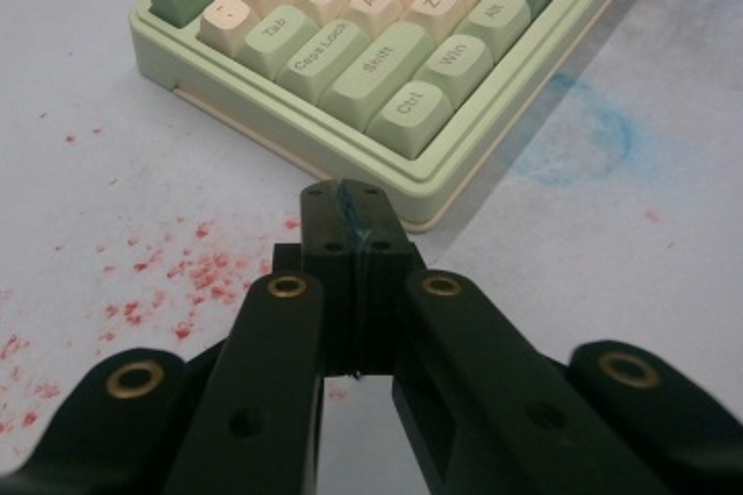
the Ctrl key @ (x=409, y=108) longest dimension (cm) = 2
